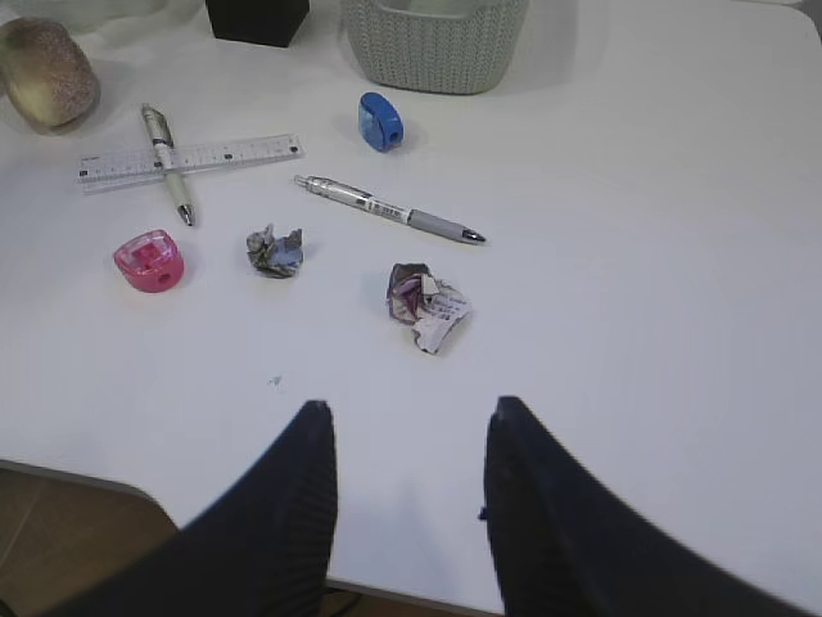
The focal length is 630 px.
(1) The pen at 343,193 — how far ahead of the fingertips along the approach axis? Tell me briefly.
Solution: Around 34.3 centimetres forward.
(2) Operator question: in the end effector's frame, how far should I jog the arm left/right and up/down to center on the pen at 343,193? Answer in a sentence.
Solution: Move the gripper 4.0 centimetres to the left and 5.6 centimetres down.
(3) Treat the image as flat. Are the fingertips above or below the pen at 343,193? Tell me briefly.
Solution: The fingertips appear below the pen at 343,193 in the image.
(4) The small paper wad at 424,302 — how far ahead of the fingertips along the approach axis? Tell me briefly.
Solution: Something like 24.9 centimetres.
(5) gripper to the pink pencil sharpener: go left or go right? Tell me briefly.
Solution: Looks like left.
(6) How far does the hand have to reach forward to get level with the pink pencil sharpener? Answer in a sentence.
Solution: I'd say 28.3 centimetres.
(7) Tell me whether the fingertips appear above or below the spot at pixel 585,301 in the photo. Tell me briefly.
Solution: In the photo, the fingertips are below the spot at pixel 585,301.
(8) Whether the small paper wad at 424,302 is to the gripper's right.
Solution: yes
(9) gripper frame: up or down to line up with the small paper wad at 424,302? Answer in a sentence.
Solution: The gripper should go down.
